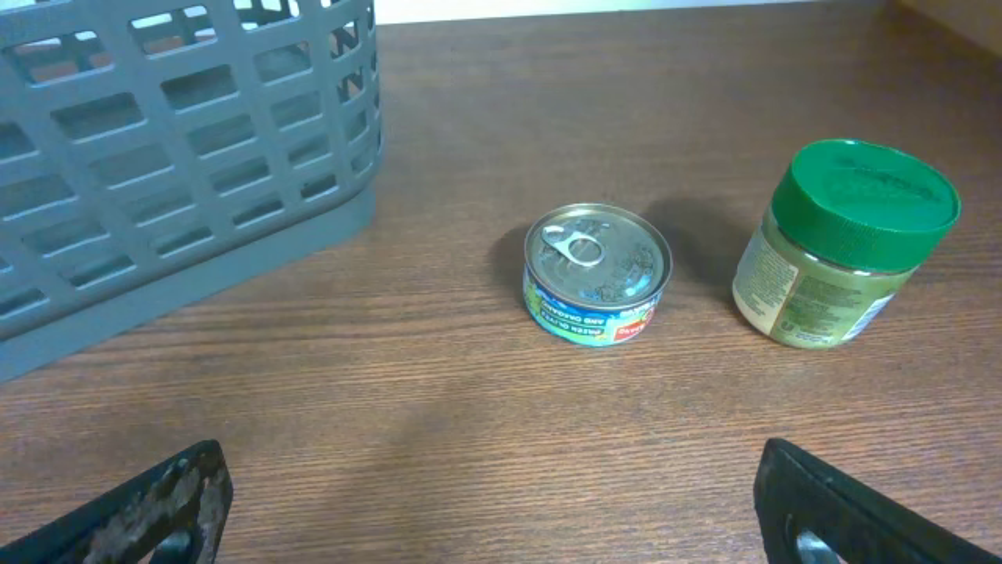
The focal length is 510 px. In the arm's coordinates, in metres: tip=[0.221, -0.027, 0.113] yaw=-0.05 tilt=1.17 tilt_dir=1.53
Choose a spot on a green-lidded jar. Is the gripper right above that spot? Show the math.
Green-lidded jar: at (839, 237)
Spot straight below the gripper: below the picture
Offset right in the picture: about 0.144 m
Offset up in the picture: about 0.119 m
Picture right, in the arm's axes = (cos(yaw), sin(yaw)) = (cos(-0.05), sin(-0.05)) = (0.999, -0.050)
Picture up, in the arm's axes = (-sin(yaw), cos(yaw)) = (0.050, 0.999)
Move = offset right * picture right + offset up * picture up = 0.144 * (0.999, -0.050) + 0.119 * (0.050, 0.999) = (0.150, 0.112) m
Target = tip + move = (0.221, -0.027) + (0.150, 0.112) = (0.371, 0.085) m
Length of the move = sqrt(0.150^2 + 0.112^2) = 0.187 m
Lined up (within 0.02 m)? 0.187 >= 0.02, so no
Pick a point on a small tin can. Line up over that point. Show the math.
Small tin can: at (595, 274)
Spot straight below the gripper: below the picture
Offset right in the picture: about 0.049 m
Offset up in the picture: about 0.139 m
Picture right, in the arm's axes = (cos(yaw), sin(yaw)) = (cos(-0.05), sin(-0.05)) = (0.999, -0.050)
Picture up, in the arm's axes = (-sin(yaw), cos(yaw)) = (0.050, 0.999)
Move = offset right * picture right + offset up * picture up = 0.049 * (0.999, -0.050) + 0.139 * (0.050, 0.999) = (0.056, 0.136) m
Target = tip + move = (0.221, -0.027) + (0.056, 0.136) = (0.277, 0.109) m
Length of the move = sqrt(0.056^2 + 0.136^2) = 0.147 m
Already lined up (within 0.02 m)? 0.147 >= 0.02, so no
